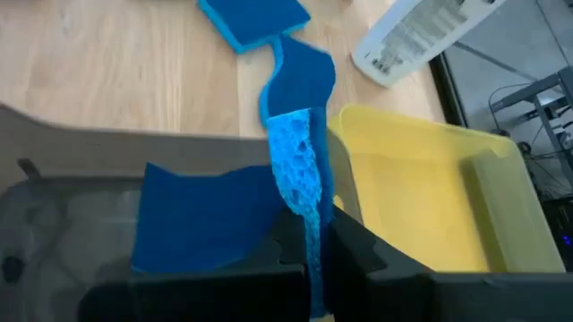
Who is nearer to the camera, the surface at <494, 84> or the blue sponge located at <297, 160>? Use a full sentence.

Of the surface at <494, 84> and the blue sponge located at <297, 160>, the one in front from the camera's view is the blue sponge located at <297, 160>.

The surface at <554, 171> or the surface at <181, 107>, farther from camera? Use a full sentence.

Comparing the surface at <181, 107> and the surface at <554, 171>, the more distant object is the surface at <554, 171>.

